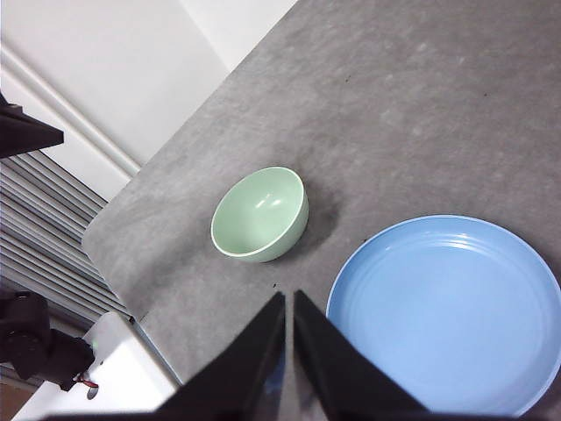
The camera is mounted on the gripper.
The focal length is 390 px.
1. The bowl at column 259, row 214 to the plate at column 444, row 313, how far?
a. 28.5 cm
b. 8.8 cm
c. 15.9 cm
a
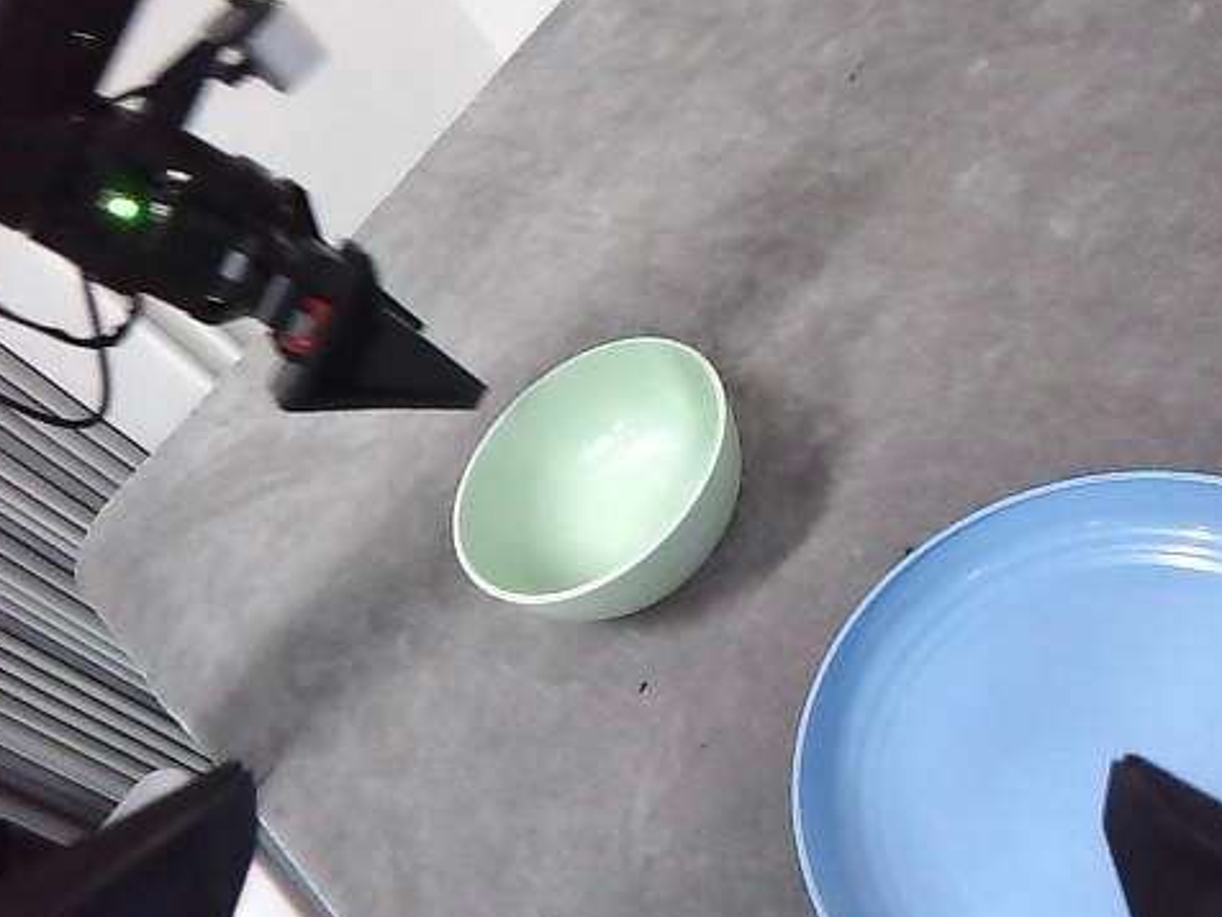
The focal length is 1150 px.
2. The blue plate at column 1046, row 728 to the green bowl at column 602, row 479, how far?
a. 7.8 cm
b. 25.1 cm
c. 4.3 cm
d. 13.9 cm
b
